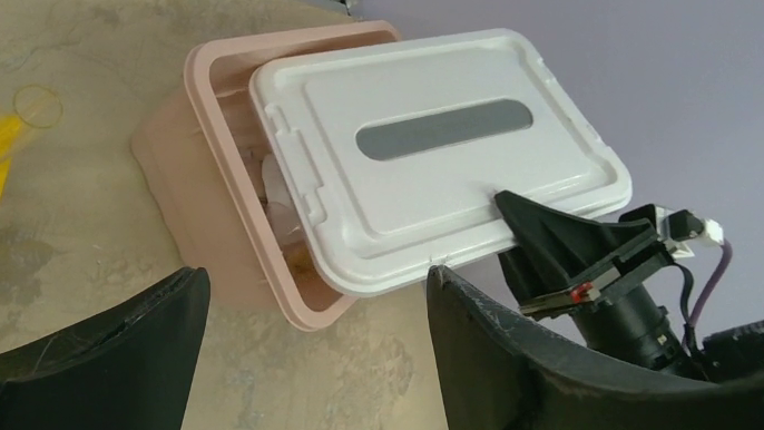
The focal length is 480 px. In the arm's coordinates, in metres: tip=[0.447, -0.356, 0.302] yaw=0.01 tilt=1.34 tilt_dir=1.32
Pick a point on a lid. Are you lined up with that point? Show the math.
Lid: pixel (418, 125)
Spot straight below the gripper: (17, 338)
Offset right in the image ≈ 0.182 m
Offset up in the image ≈ 0.164 m
Image right, in the arm's axes = (cos(yaw), sin(yaw)) = (cos(0.01), sin(0.01)) = (1.000, 0.010)
Image up, in the arm's axes = (-sin(yaw), cos(yaw)) = (-0.010, 1.000)
Move = offset right · image right + offset up · image up = 0.182 · (1.000, 0.010) + 0.164 · (-0.010, 1.000) = (0.180, 0.166) m
Target = tip + move = (0.447, -0.356) + (0.180, 0.166) = (0.627, -0.190) m
Length of the move = √(0.180² + 0.166²) = 0.245 m
Lined up (within 0.02 m)? 0.245 ≥ 0.02, so no
